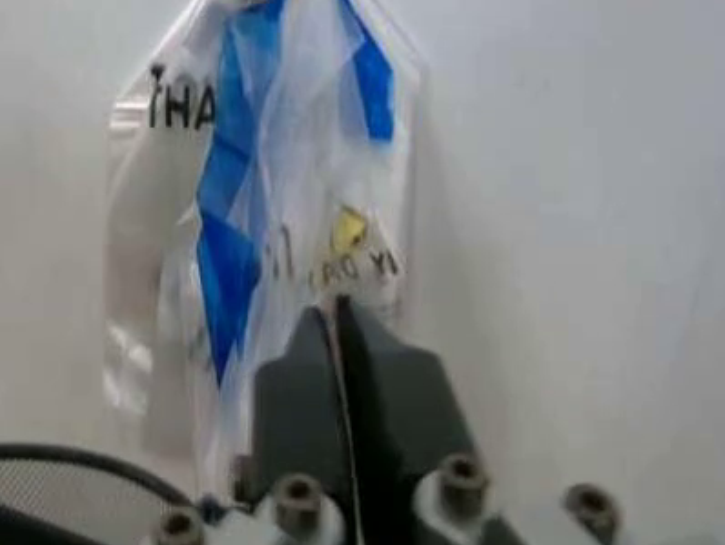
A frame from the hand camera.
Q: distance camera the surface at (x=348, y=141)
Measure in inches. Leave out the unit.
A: 18.6
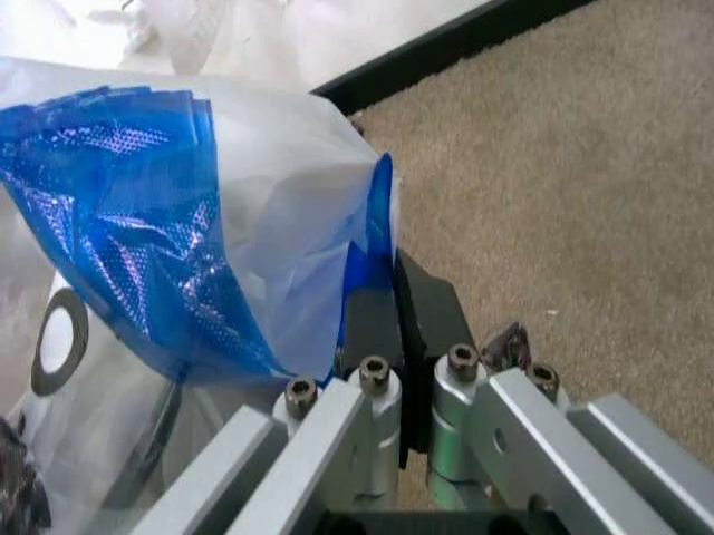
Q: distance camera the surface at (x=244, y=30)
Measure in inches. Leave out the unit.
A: 17.3
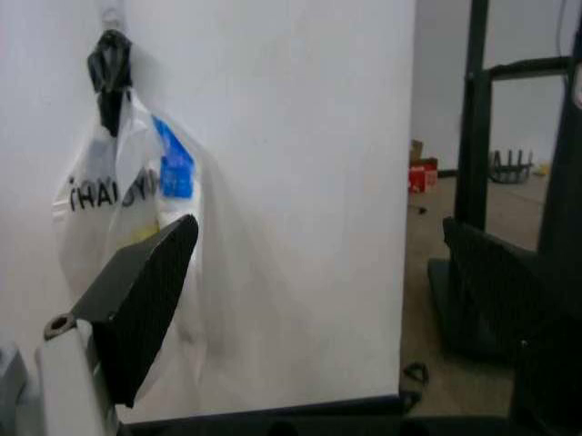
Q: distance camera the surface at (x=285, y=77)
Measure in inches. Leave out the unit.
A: 20.2
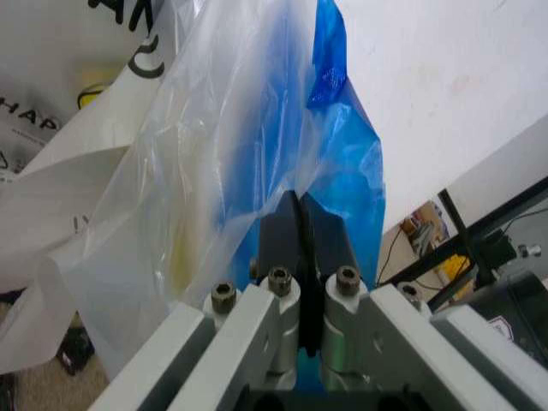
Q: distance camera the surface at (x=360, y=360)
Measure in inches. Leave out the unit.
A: 3.3
